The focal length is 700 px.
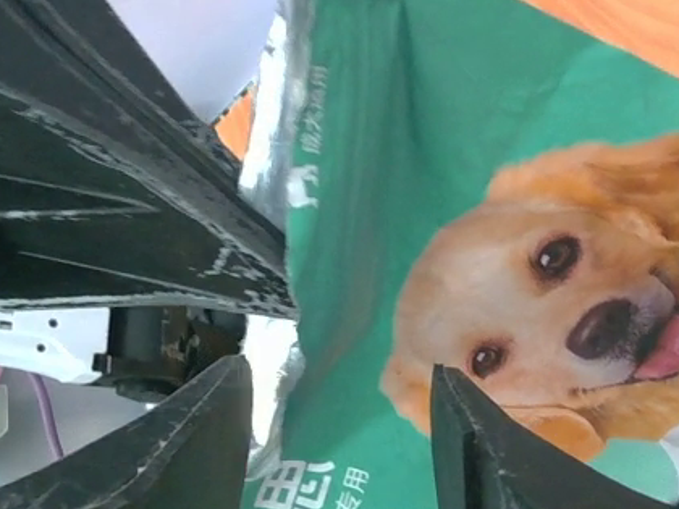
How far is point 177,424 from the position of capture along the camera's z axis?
104mm

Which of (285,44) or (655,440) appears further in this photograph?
(655,440)

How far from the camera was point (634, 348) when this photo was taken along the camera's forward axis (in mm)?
204

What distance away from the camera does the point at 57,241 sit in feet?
0.485

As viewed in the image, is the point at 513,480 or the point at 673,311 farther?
the point at 673,311

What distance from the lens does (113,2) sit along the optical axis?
66.3 centimetres

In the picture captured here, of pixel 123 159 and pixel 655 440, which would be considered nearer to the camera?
pixel 123 159

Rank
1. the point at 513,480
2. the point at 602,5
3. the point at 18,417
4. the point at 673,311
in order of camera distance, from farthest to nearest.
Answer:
the point at 18,417 → the point at 602,5 → the point at 673,311 → the point at 513,480

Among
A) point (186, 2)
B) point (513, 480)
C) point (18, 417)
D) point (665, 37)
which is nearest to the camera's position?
point (513, 480)

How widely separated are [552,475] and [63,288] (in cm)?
11.0

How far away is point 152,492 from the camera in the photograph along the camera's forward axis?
86 millimetres

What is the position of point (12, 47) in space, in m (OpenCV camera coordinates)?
(-0.053, -0.033, 0.115)

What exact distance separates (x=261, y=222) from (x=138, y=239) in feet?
0.086

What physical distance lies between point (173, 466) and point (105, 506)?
0.021 m

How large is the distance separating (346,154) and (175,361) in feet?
1.370

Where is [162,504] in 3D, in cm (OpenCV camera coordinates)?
(-2.3, 3.3, 9.0)

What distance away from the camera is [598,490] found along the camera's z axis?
7.6 centimetres

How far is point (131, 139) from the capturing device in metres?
0.123

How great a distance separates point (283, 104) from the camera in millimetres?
125

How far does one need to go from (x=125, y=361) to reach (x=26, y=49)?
0.403m

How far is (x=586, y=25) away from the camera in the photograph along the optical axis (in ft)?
1.657

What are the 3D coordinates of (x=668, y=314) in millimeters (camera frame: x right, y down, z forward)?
(99, 18, 204)

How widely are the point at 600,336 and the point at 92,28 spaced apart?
15.4cm
